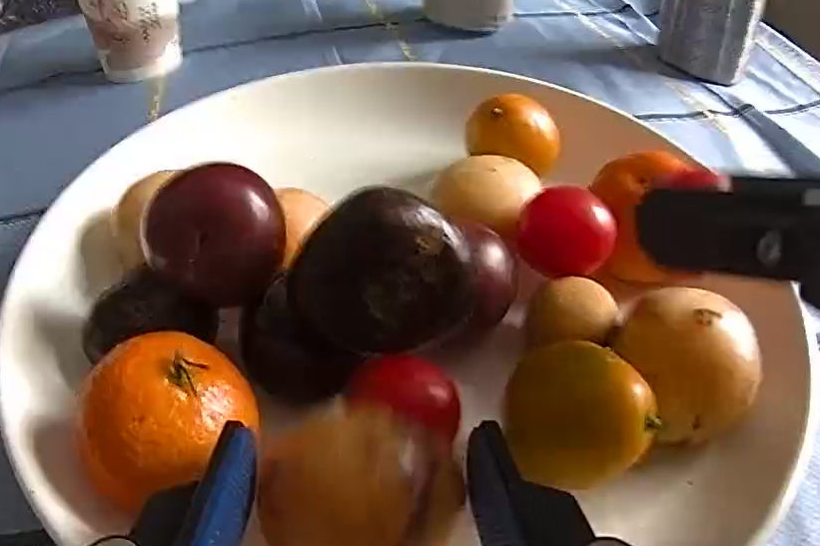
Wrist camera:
**How wide is the dark fruit at <214, 227> where the fingers would close on it? (Unit: metres) Answer in JSON.**
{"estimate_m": 0.038}

**Calculate the distance from the round tan fruit at <696, 347> to the dark fruit at <214, 227>. (Unit: metres) Answer in JSON.**
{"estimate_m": 0.129}

**What's the depth to the round tan fruit at <696, 347>? (Unit: metres) Answer in JSON.**
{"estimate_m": 0.142}

**depth from camera for the red tomato at <563, 231>
(Unit: metres) Answer in JSON.**
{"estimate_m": 0.177}

